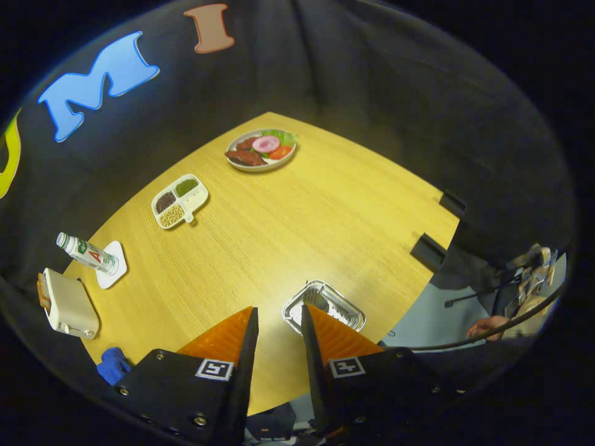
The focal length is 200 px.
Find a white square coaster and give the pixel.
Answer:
(106, 281)

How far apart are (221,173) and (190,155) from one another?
208 millimetres

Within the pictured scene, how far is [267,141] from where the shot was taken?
0.550 meters

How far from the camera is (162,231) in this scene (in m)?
0.414

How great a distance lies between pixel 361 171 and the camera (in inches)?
19.26

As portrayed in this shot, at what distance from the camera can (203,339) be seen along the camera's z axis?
84 millimetres

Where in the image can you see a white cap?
(62,240)

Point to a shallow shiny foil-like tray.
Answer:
[324,306]

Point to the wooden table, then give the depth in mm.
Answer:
(276, 235), 399 mm

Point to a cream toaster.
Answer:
[68, 303]

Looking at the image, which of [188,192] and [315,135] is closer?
[188,192]

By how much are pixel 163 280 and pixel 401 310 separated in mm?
473

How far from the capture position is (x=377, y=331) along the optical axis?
264 millimetres

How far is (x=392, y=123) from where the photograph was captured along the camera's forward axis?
0.466 m

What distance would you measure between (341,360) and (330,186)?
43.7 centimetres

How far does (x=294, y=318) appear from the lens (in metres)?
0.293

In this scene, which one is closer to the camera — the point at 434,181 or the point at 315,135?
the point at 434,181

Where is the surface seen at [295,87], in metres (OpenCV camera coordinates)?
(0.006, -0.616, 0.613)

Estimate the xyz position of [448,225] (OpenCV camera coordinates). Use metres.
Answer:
(0.352, 0.004, 0.363)

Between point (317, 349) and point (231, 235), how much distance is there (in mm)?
358

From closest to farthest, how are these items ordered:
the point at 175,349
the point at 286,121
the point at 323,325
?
the point at 323,325, the point at 175,349, the point at 286,121

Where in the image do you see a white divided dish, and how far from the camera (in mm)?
[180,201], 447 mm

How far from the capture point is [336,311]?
0.295 m
